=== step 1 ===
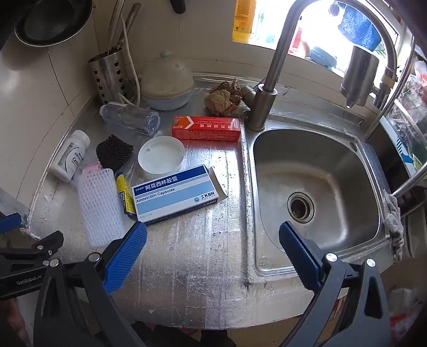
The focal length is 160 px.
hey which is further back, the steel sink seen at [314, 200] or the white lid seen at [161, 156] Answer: steel sink
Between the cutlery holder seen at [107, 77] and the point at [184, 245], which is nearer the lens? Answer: point at [184, 245]
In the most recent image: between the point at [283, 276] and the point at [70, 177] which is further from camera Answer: point at [70, 177]
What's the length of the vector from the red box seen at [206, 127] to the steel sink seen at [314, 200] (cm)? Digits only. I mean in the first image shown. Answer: 43.8
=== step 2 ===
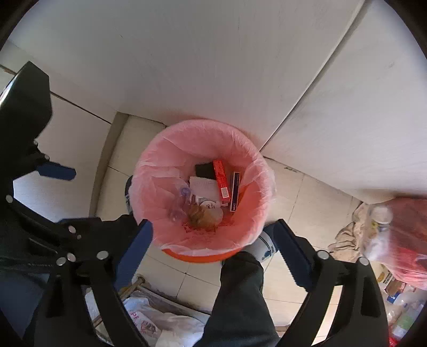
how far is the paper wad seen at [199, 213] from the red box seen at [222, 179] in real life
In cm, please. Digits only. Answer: 12.5
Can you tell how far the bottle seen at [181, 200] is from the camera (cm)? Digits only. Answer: 47.6
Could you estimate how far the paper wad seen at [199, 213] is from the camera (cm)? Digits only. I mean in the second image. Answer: 48.6
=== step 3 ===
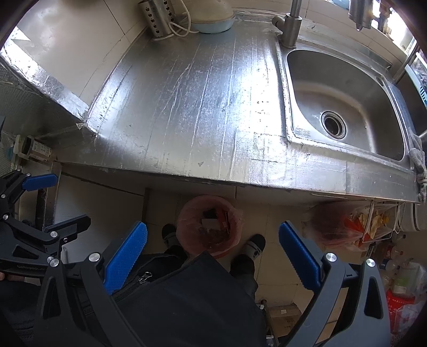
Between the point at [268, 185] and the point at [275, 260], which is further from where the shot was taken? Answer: point at [275, 260]
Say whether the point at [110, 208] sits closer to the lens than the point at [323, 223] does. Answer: No.
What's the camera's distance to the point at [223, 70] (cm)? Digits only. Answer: 32.0
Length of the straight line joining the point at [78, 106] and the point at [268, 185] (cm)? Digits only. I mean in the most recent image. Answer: 43.8
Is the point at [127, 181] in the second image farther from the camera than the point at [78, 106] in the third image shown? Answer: Yes.
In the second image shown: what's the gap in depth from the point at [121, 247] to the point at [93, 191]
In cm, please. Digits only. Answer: 50.7
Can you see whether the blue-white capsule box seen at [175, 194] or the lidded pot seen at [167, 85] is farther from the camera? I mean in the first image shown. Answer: lidded pot
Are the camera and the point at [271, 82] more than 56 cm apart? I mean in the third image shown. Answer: No.
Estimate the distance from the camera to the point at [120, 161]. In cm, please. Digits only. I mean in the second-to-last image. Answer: 59.6
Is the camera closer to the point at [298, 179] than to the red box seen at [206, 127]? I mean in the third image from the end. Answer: No.
